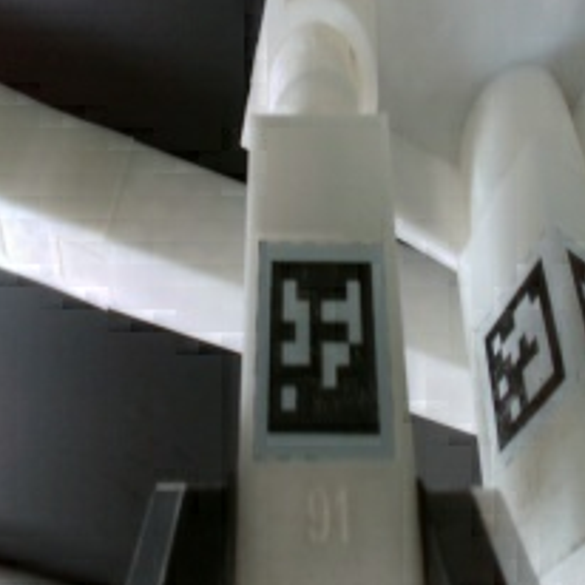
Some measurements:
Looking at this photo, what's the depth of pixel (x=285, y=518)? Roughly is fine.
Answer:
7 centimeters
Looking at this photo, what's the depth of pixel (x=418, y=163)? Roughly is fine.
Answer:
16 centimeters
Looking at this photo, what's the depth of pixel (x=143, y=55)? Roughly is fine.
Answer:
16 centimeters
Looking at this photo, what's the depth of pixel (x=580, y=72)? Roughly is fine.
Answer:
14 centimeters
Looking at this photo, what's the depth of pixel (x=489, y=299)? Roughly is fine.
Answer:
13 centimeters
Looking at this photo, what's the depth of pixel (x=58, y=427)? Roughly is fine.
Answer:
26 centimeters
